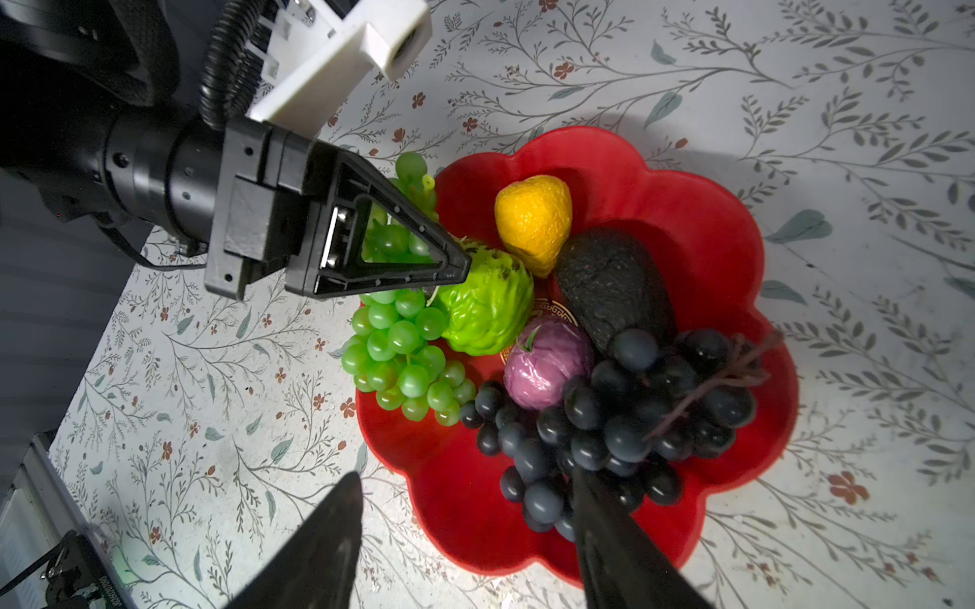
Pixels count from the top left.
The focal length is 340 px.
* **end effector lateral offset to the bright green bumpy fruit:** 1.1 cm right.
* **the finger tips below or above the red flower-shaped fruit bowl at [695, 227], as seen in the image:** Below.
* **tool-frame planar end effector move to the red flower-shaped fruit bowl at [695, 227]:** 13.0 cm right, 3.4 cm up.
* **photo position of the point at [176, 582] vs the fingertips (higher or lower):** Lower.
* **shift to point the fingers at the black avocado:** 7.8 cm right, 1.2 cm up.
